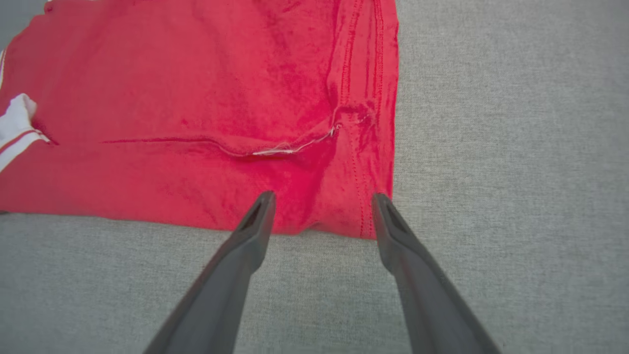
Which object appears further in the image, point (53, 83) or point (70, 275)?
point (53, 83)

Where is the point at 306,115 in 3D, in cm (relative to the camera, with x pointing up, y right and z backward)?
(4.3, -0.5, -16.9)

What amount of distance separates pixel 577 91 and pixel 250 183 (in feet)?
0.770

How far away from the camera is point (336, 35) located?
7.24 inches

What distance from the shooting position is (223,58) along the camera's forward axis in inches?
7.66

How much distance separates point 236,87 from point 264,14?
0.075 meters

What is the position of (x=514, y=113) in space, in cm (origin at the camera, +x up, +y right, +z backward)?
(4.2, 13.5, -15.8)

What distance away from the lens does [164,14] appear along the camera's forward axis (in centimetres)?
22.6

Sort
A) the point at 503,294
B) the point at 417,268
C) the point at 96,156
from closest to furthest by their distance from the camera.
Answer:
1. the point at 417,268
2. the point at 503,294
3. the point at 96,156

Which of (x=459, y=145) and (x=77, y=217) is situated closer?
(x=459, y=145)

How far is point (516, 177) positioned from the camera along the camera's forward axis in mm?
147

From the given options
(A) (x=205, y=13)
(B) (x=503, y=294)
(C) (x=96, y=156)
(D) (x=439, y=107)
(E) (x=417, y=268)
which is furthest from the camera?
(A) (x=205, y=13)

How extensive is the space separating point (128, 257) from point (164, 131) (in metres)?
0.096

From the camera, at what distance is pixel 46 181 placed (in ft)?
0.601

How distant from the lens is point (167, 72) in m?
0.201

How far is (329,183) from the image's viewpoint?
140mm

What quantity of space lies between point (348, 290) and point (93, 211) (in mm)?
194

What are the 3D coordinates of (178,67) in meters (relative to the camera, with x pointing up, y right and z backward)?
(0.092, -0.114, -0.201)

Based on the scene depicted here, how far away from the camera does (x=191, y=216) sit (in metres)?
0.163

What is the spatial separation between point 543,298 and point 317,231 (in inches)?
5.32

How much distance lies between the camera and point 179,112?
188mm

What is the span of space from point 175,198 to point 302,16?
0.170 metres
